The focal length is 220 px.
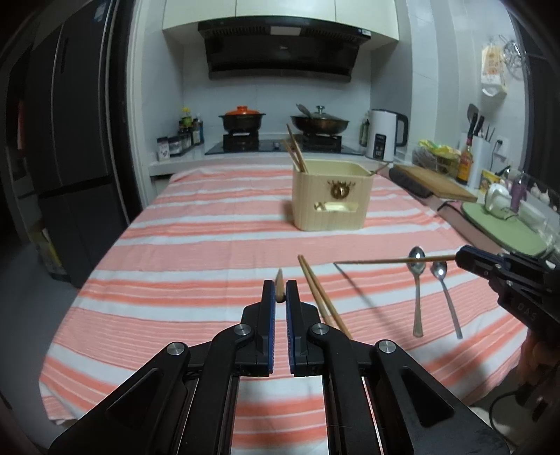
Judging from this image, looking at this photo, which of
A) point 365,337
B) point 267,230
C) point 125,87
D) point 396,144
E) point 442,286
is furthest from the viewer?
point 396,144

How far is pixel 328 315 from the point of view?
26.4cm

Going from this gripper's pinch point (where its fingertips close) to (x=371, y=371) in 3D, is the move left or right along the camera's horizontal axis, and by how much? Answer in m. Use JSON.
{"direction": "right", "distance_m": 0.035}

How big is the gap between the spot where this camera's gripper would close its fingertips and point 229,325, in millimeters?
158

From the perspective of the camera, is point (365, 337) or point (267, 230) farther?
point (267, 230)

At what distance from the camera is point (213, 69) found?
97.2 centimetres

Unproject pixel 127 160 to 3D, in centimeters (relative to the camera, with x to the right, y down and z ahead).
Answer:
(-62.7, -29.6, 70.5)

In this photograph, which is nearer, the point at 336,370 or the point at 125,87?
the point at 336,370

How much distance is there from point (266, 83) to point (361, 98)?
2.114 feet

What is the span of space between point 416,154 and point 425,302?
0.94m

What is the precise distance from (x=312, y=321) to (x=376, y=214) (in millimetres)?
507

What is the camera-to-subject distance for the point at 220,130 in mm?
1273

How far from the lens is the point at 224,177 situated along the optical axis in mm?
762

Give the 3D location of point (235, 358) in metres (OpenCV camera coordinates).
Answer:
(-0.015, 0.045, 0.066)

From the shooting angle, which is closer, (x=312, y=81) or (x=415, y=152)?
(x=415, y=152)

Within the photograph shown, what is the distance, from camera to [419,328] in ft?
0.76

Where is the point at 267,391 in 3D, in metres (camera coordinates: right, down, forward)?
(-0.010, 0.163, 0.177)

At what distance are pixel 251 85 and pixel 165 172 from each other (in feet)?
2.66

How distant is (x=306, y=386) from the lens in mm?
182

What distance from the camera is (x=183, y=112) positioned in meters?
1.14

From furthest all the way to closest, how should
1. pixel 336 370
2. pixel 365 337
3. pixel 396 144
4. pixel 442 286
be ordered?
pixel 396 144 > pixel 442 286 > pixel 365 337 > pixel 336 370

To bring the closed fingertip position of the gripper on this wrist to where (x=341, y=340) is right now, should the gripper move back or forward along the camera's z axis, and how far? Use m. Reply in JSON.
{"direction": "back", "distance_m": 0.058}

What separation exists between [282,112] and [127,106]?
94.5cm

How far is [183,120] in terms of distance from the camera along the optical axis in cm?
106.6

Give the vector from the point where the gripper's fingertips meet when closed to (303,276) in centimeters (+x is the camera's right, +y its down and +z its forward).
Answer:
(4.0, 3.5, 20.4)

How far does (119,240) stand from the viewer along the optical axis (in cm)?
40.5

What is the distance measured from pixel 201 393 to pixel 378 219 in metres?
0.53
